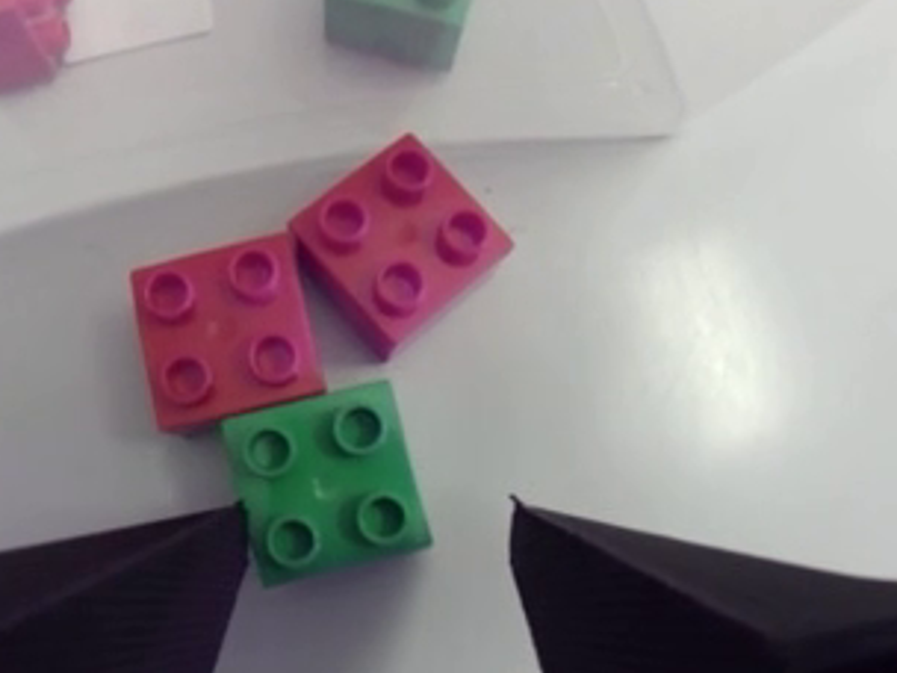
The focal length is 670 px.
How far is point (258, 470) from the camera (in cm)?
11.3
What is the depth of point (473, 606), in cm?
13.1
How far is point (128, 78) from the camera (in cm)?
14.8
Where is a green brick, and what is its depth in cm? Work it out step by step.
Position in the image: (317, 450)
Edges: (305, 402), (347, 565)
Apparent size = sqrt((347 - 305)^2 + (565 - 402)^2) = 168 px
Real size ≈ 2.9 cm
Distance = focal length * real size / apparent size = 670 * 2.9 / 168 = 11.6 cm
